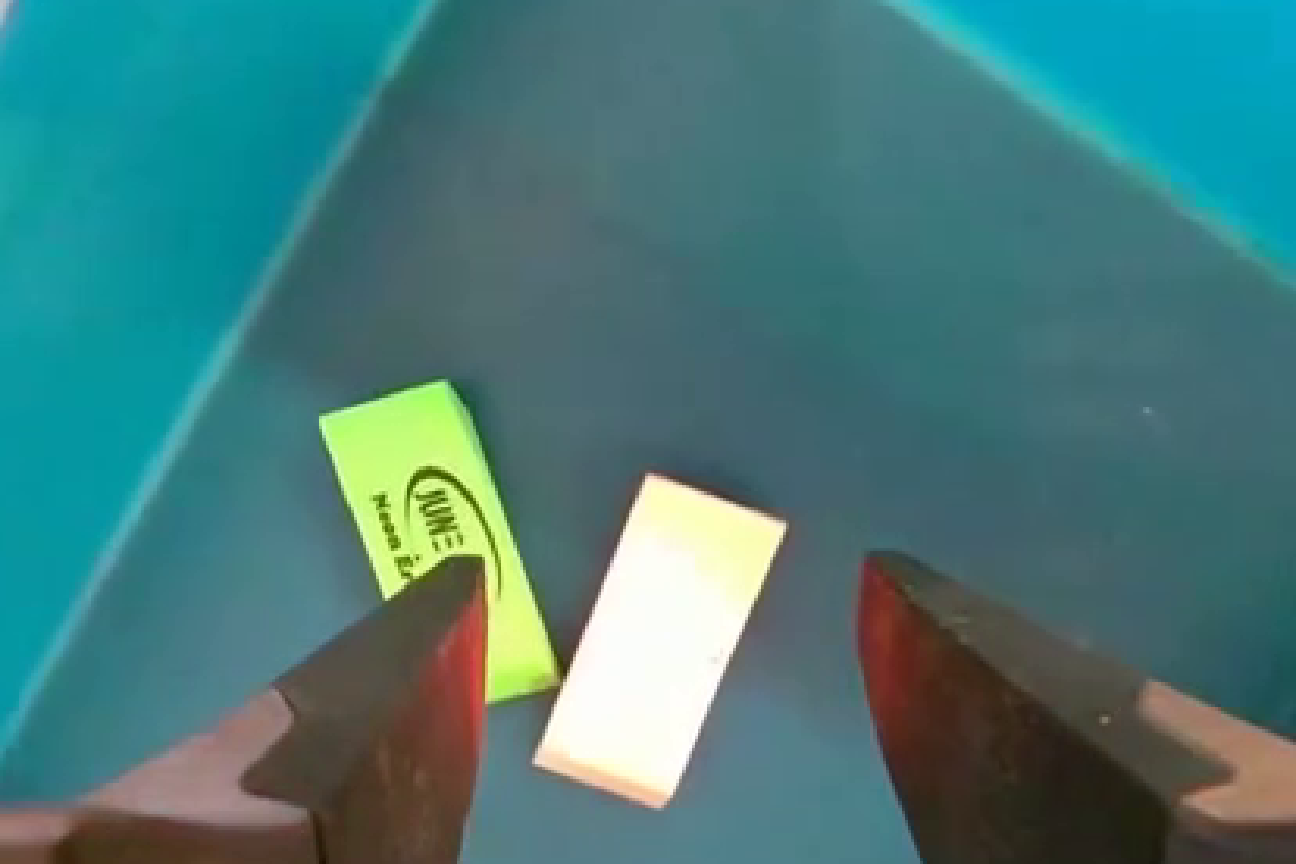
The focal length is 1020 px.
When the pale eraser at (662, 643) is pulled away from the green eraser at (421, 521), which side of the pale eraser at (662, 643) goes last, right or left?
[A] right [B] left
B
Would a small pan to the left move the dark blue bin at (1072, 327) closer to the edge of the picture?
[A] no [B] yes
B
From the viewpoint of someone standing in front of the camera but facing away from the lens, on which side, right or left, does the pale eraser at (662, 643) sit relative to the green eraser at (421, 521)?
[A] right [B] left
A
